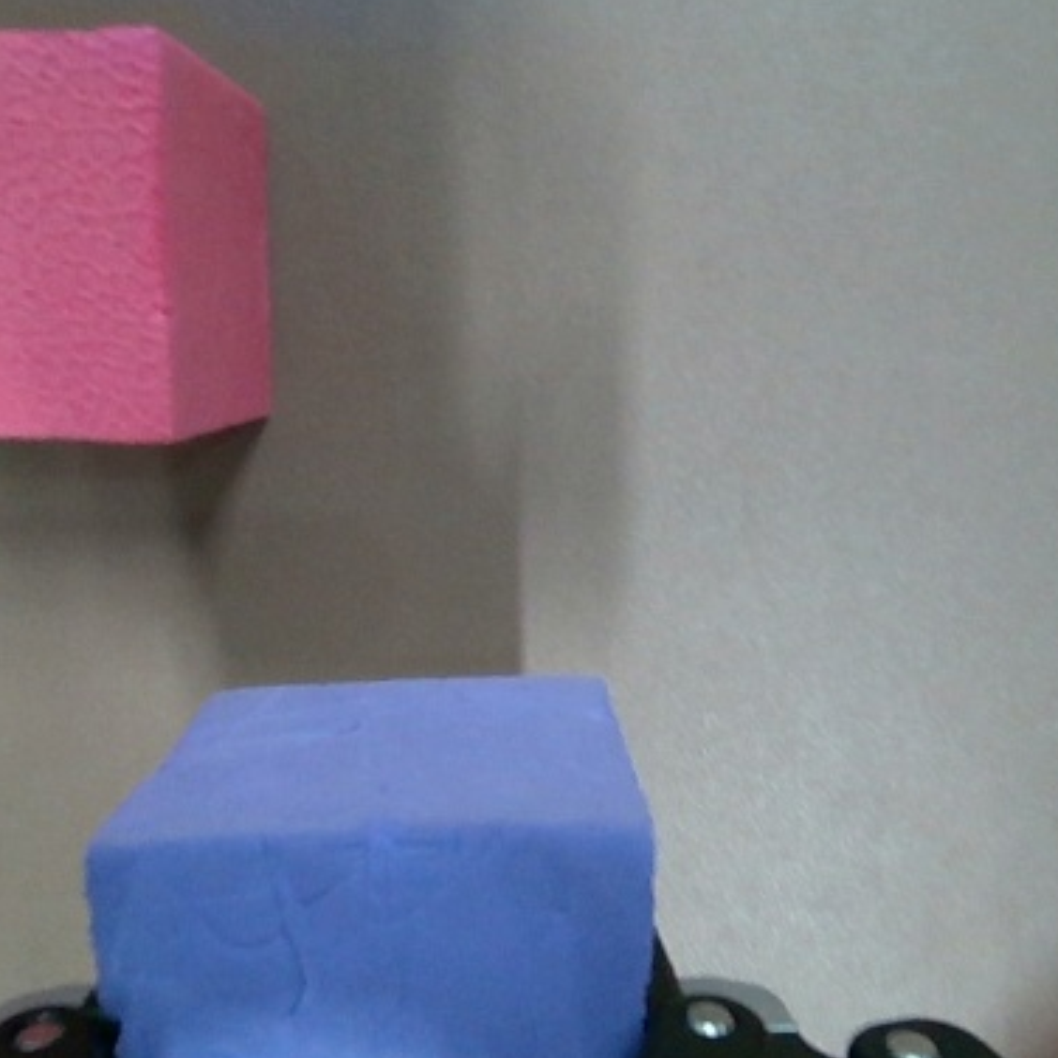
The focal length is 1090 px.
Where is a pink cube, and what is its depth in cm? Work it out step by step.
Position in the image: (29, 215)
Endpoints: (18, 32), (18, 437)
Size in pixels = 437 - 32 = 405 px
Physical size: about 5.9 cm
Distance from the camera = focal length * physical size / size in pixels = 1090 * 5.9 / 405 = 15.9 cm
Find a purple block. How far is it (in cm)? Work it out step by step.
Position in the image: (372, 893)
Endpoints: (94, 932), (651, 932)
Size in pixels = 651 - 94 = 557 px
Physical size: about 6.0 cm
Distance from the camera = focal length * physical size / size in pixels = 1090 * 6.0 / 557 = 11.7 cm
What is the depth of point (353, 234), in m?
0.21
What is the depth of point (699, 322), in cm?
21.2
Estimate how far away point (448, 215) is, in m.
0.21
